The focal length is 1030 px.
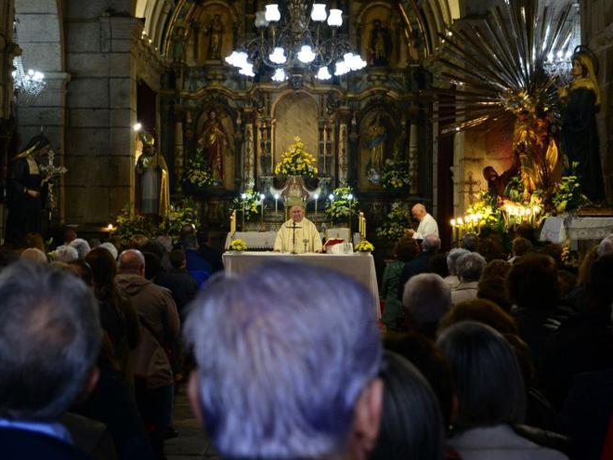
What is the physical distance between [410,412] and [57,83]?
14944 mm

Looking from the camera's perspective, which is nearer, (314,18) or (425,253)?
(425,253)

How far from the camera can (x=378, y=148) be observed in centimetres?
2205

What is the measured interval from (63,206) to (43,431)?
14.7 m

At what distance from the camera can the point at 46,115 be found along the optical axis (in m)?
16.1

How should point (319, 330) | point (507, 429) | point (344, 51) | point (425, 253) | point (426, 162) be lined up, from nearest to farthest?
point (319, 330) < point (507, 429) < point (425, 253) < point (344, 51) < point (426, 162)

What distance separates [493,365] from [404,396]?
0.65 m

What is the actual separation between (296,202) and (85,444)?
713 inches

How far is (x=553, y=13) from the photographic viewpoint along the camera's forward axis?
15851 millimetres

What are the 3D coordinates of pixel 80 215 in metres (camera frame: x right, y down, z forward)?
(-3.70, -0.24, 16.69)

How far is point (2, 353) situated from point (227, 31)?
20.7 m

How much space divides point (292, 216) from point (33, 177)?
3266mm

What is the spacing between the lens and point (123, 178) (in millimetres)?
16722

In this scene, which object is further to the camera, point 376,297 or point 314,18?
point 314,18

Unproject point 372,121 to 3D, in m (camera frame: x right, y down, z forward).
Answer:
(1.43, -2.34, 22.09)

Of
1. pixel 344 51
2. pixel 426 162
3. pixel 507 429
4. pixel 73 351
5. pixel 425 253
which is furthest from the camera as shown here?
pixel 426 162

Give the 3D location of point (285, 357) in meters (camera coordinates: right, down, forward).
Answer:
(-0.03, 0.17, 1.36)

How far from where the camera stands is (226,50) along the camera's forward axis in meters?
22.1

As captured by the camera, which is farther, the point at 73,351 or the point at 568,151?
the point at 568,151

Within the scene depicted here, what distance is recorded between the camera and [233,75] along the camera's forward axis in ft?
72.2

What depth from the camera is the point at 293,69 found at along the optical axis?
1844 centimetres

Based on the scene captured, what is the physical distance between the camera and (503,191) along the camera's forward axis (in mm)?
15768

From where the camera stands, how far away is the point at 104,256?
489 centimetres
